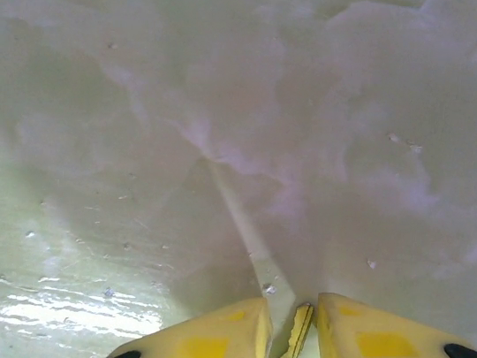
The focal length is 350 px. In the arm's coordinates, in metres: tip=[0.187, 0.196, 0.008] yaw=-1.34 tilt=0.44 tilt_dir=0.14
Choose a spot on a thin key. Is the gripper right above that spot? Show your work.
Thin key: pixel (296, 339)
Going straight down, the gripper lands at: (291, 309)
Error right in the picture ≈ 0.001 m
Error up in the picture ≈ -0.008 m
Picture right, in the arm's axes = (cos(yaw), sin(yaw)) = (cos(-1.34), sin(-1.34)) = (0.229, -0.973)
Picture up, in the arm's axes = (-sin(yaw), cos(yaw)) = (0.973, 0.229)
Move = error right * picture right + error up * picture up = 0.001 * (0.229, -0.973) + (-0.008) * (0.973, 0.229) = (-0.008, -0.003) m
New position = tip + move = (0.187, 0.196) + (-0.008, -0.003) = (0.179, 0.193) m
Distance to move = sqrt((-0.008)^2 + (-0.003)^2) = 0.009 m
Lined up (within 0.02 m)? 0.009 < 0.02, so yes
